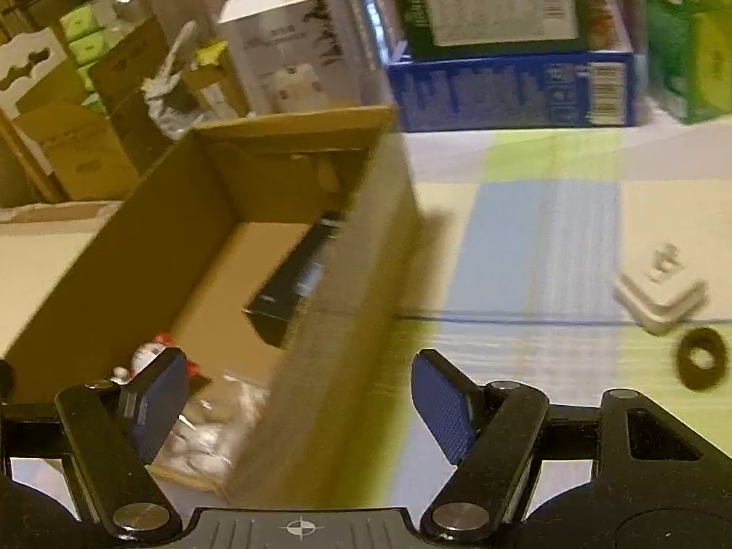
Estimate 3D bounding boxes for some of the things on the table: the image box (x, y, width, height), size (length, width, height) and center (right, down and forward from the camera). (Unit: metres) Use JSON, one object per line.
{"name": "white plastic charger", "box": [614, 243, 93, 93], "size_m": [0.059, 0.054, 0.038], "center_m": [0.222, 0.014, 0.365]}

